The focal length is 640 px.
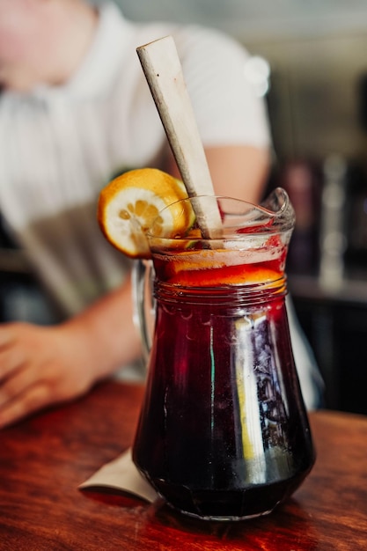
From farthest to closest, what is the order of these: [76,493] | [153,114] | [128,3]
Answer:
[128,3], [153,114], [76,493]

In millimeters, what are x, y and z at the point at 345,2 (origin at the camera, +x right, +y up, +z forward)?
(583, 985, 2291)

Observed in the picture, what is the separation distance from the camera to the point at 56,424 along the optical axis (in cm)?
81

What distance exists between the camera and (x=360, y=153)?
258cm

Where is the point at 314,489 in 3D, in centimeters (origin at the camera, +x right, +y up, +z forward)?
(13, -21, 62)

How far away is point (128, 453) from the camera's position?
70 cm

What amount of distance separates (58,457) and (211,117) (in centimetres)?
70

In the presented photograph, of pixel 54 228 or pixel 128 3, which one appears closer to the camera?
pixel 54 228

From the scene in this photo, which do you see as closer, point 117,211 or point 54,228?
point 117,211

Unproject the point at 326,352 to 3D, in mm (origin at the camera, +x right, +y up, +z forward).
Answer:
(489, -264, 2180)

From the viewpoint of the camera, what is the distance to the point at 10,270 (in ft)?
8.93

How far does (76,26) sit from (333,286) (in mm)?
1216

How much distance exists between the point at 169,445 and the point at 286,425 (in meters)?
0.10

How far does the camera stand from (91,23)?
1.33 m

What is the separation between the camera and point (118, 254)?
136 centimetres

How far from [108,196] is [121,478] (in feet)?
0.92

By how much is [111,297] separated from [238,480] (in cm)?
54

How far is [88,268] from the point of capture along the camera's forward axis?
1414mm

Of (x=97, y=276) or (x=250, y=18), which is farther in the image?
(x=250, y=18)

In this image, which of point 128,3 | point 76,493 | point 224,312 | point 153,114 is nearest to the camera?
point 224,312

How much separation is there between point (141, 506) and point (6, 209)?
955 millimetres

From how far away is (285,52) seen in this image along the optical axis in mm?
2617

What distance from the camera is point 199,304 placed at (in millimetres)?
531
